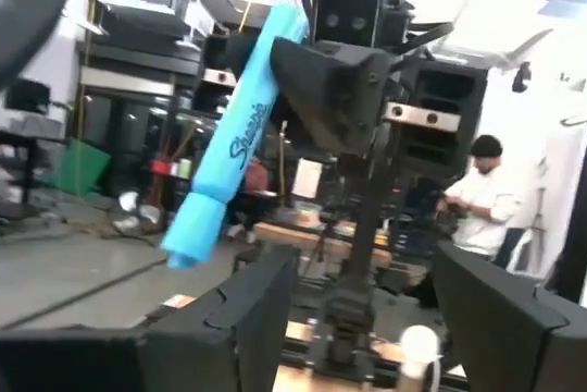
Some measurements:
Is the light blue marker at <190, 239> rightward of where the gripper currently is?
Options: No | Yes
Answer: No
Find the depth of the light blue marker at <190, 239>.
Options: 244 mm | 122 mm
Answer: 122 mm
